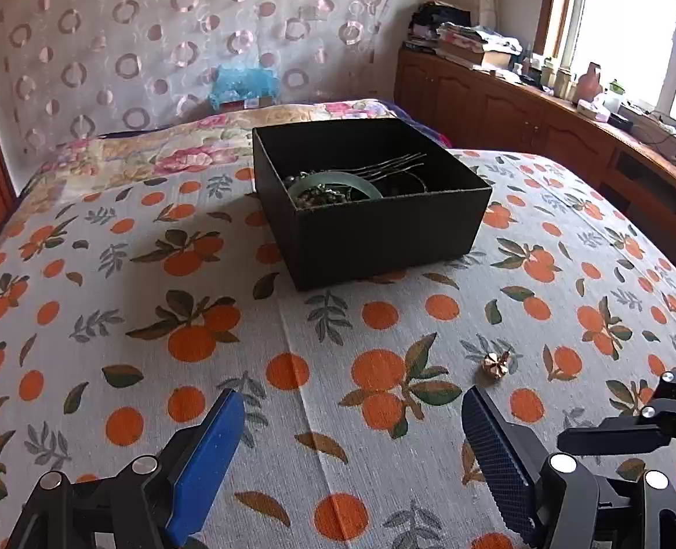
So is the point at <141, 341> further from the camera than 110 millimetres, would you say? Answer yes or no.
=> yes
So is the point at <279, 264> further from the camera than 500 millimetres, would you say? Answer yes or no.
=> no
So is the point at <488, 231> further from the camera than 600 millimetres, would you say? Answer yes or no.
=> no
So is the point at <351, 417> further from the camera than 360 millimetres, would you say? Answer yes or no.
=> no
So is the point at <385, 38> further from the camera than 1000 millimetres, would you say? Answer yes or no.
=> yes
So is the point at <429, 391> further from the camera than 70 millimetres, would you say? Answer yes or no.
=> yes
